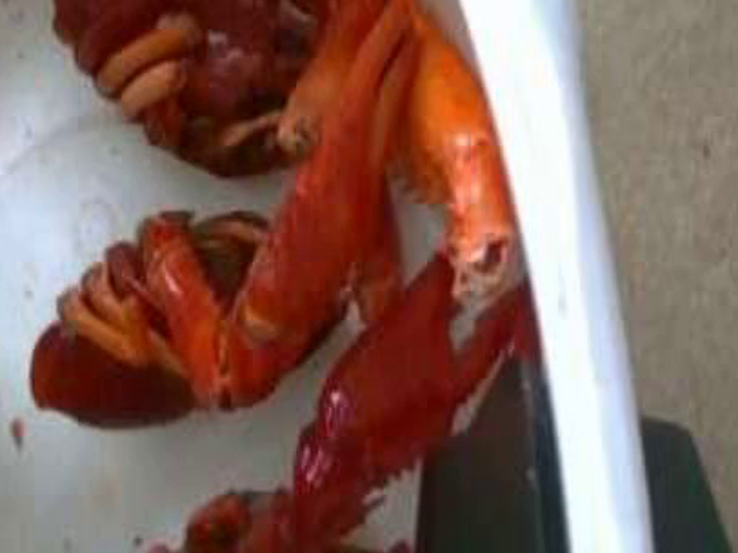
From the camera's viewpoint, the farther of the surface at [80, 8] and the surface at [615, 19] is the surface at [615, 19].
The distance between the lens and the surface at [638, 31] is 72.2 centimetres.
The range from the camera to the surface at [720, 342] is 68.3 centimetres.
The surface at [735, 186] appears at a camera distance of 67.7 centimetres.
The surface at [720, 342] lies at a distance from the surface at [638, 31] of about 20.3 centimetres.
